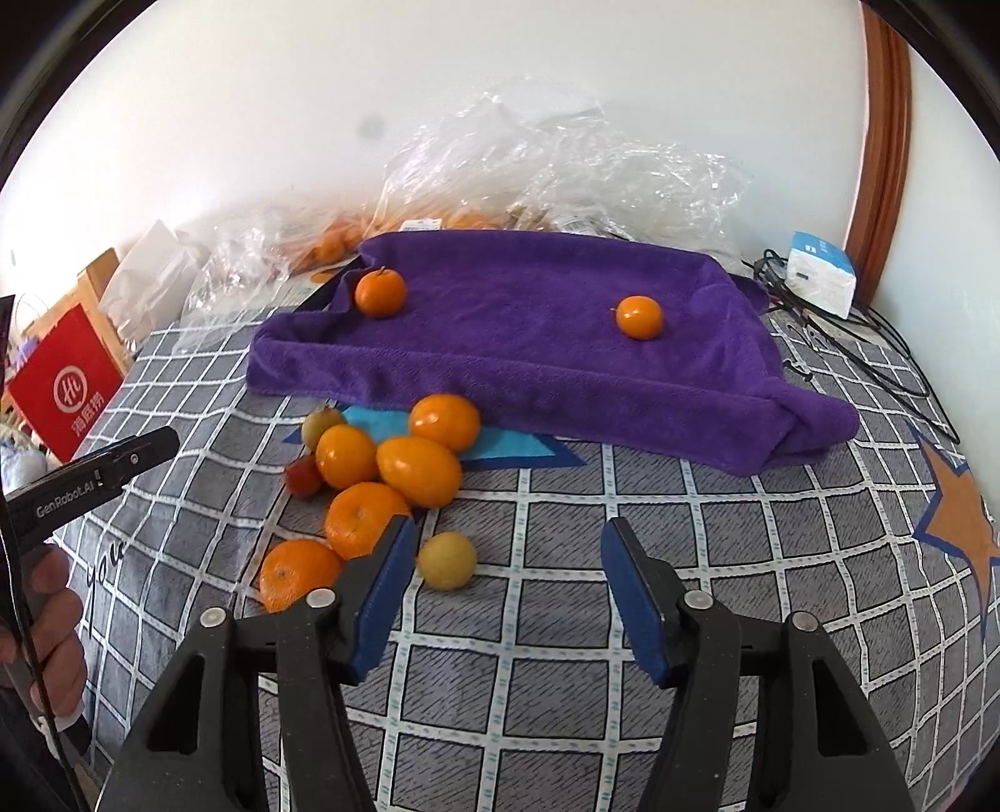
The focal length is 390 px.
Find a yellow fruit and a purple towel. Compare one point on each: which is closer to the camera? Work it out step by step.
Yellow fruit: pixel (445, 559), depth ≈ 14.4 cm
Purple towel: pixel (505, 322), depth ≈ 27.7 cm
Comparison: 14.4 < 27.7
Closer to the camera: yellow fruit
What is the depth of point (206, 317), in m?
0.310
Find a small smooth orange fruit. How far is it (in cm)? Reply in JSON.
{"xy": [637, 314], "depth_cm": 24.3}
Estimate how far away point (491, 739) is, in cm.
10.3
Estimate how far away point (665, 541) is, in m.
0.161
